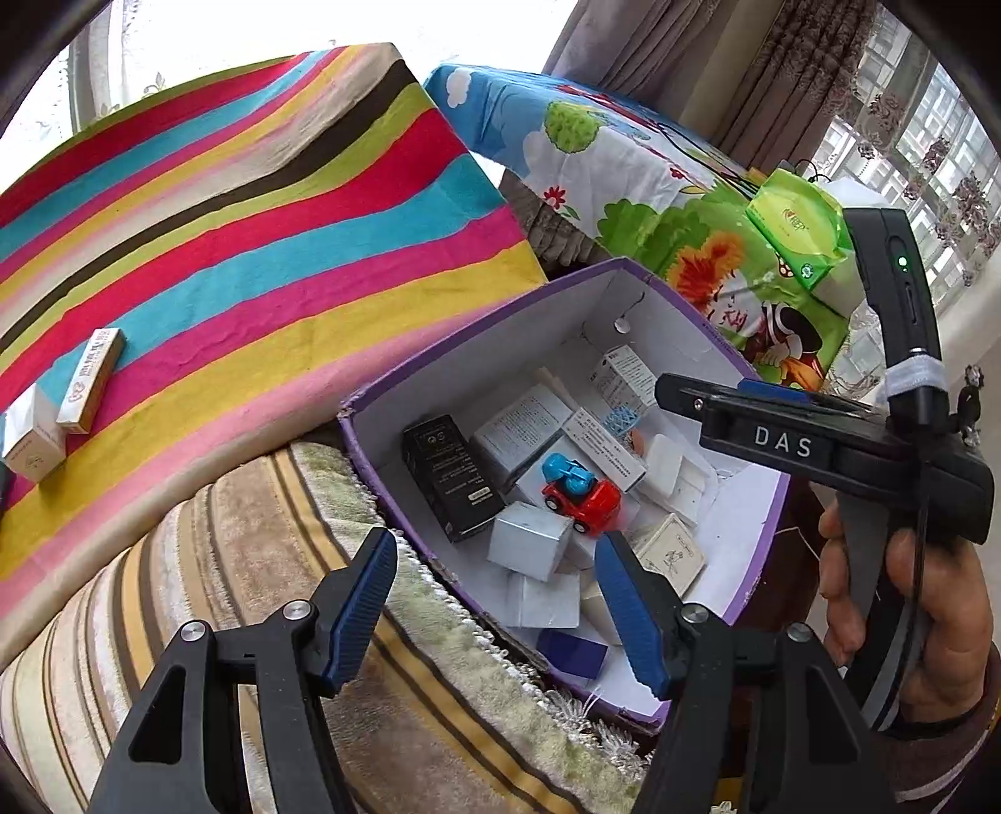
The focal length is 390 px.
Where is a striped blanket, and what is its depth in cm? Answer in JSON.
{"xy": [249, 238], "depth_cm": 24.9}
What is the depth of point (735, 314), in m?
0.325
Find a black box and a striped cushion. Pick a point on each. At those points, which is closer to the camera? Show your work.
Black box: at (451, 479), depth ~ 26.1 cm
Striped cushion: at (187, 594), depth ~ 9.2 cm
Depths: 9.2 < 26.1
Closer: striped cushion
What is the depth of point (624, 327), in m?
0.379
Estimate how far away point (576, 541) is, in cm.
26.4
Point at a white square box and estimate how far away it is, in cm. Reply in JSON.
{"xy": [529, 541], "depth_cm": 23.5}
